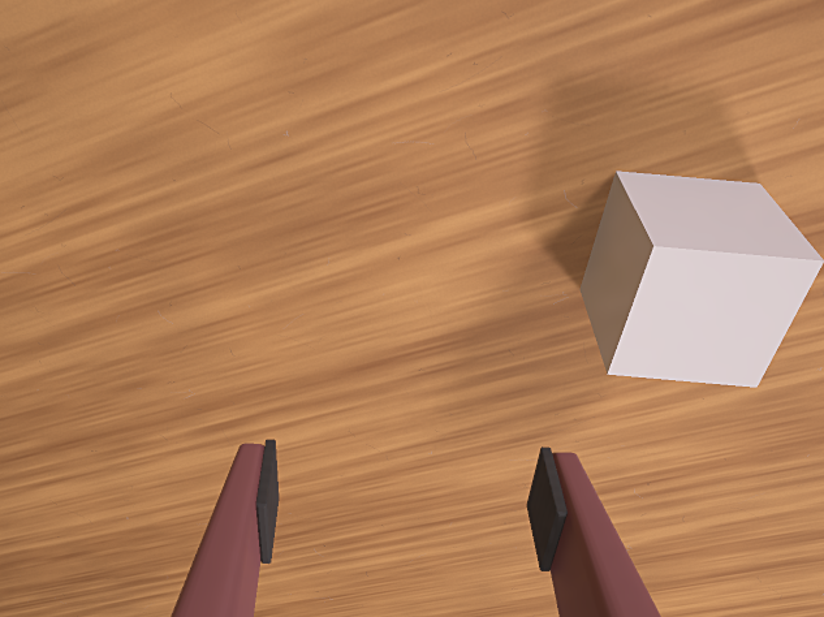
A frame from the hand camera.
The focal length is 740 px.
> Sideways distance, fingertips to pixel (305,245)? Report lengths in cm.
3.0 left
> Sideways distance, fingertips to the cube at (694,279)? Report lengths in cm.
8.6 right
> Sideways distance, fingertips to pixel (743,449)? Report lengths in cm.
15.4 right
